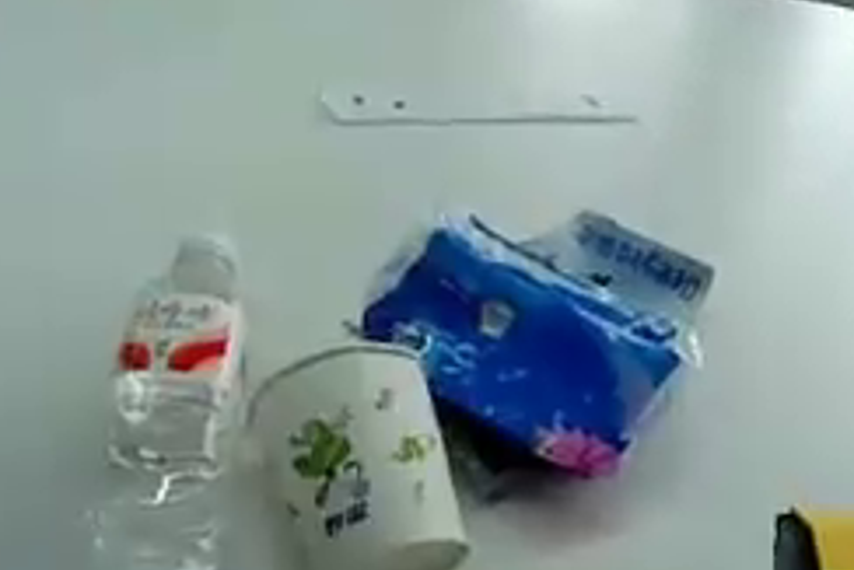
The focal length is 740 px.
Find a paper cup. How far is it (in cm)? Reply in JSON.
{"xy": [341, 421], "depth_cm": 25.2}
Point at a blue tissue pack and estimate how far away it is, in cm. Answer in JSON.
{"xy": [558, 333], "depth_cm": 31.9}
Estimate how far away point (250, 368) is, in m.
0.351
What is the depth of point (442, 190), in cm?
51.2
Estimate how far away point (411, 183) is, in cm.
51.5
